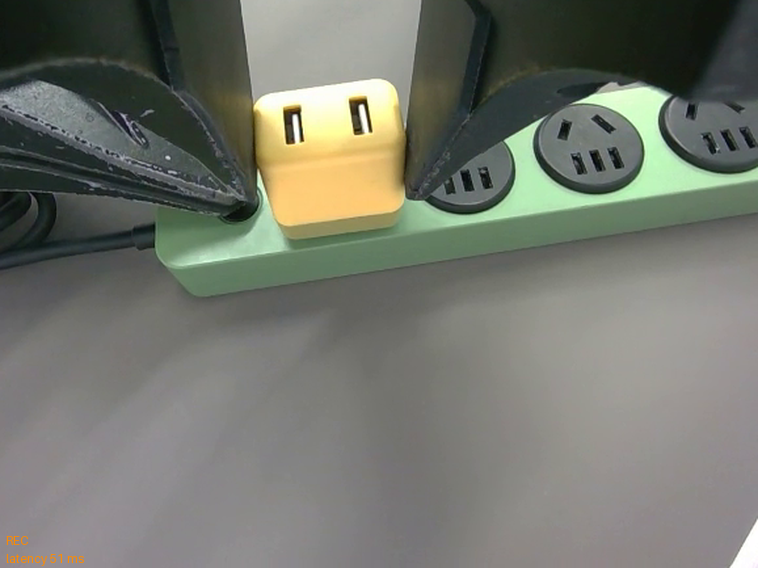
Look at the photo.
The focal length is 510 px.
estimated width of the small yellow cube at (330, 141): 3.9 centimetres
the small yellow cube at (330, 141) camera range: 13.5 centimetres
